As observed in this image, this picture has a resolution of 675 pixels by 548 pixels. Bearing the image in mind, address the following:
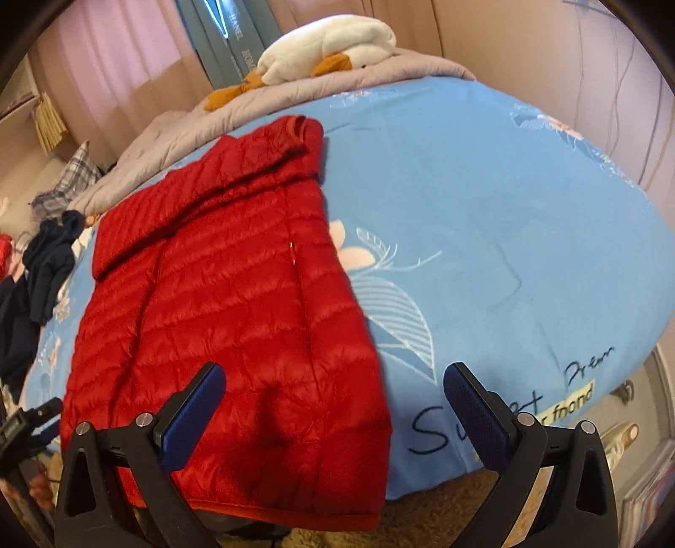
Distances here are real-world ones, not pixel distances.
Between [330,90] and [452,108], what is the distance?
0.39 m

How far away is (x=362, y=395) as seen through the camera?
13.0cm

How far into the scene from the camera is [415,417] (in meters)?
0.13

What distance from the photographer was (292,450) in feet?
0.40

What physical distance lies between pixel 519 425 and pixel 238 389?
15.1cm

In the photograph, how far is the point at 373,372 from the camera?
13.7 cm

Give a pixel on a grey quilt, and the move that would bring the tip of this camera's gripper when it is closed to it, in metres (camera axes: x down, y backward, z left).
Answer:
(236,110), offset (-0.570, -0.467, 0.296)

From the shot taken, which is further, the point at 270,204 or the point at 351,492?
the point at 270,204

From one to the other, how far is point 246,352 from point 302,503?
0.333 ft

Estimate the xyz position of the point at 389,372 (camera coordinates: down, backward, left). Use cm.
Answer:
(5.0, -15.1, -3.2)

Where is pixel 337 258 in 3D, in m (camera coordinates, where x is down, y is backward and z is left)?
(-0.025, -0.207, -0.001)

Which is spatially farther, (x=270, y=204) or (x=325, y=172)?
(x=325, y=172)

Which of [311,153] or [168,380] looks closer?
[168,380]

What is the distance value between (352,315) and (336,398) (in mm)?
53

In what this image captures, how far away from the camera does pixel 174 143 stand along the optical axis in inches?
24.59

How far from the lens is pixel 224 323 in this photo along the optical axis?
7.10 inches

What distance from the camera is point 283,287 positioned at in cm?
18.9

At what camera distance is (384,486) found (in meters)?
0.10

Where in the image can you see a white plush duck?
[333,42]
